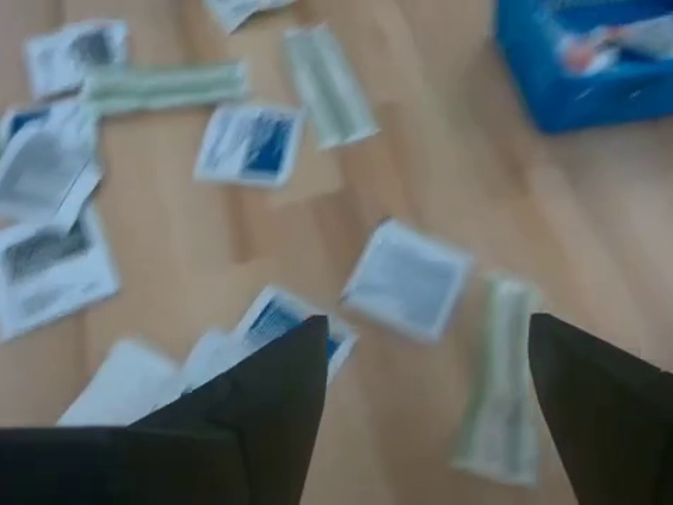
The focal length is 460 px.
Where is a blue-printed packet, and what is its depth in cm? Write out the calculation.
Location: (251, 133)
Edges: (203, 140), (297, 149)
Apparent span = sqrt((297 - 203)^2 + (149 - 140)^2) = 94 px
Actual span: about 5.1 cm
Distance = focal length * actual span / apparent span = 460 * 5.1 / 94 = 25.0 cm
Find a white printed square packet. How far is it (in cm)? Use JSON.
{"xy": [75, 49], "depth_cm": 26.6}
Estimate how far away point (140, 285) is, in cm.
21.3
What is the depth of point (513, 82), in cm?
27.7
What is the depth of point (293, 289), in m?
0.217
